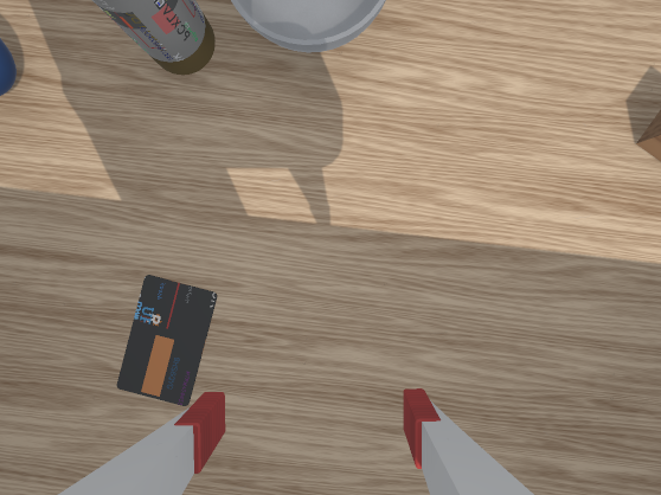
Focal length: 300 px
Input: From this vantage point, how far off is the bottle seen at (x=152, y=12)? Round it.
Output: 7 inches
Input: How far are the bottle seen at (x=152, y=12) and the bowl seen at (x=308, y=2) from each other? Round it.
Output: 4 inches
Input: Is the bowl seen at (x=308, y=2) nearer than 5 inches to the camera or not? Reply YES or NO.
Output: NO
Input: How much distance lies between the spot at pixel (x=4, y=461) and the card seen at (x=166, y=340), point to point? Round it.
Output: 6 inches
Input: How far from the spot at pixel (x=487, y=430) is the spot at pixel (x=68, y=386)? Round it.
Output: 12 inches
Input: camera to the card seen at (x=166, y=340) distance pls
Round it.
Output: 9 inches
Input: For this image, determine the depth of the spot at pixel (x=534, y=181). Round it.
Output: 8 inches
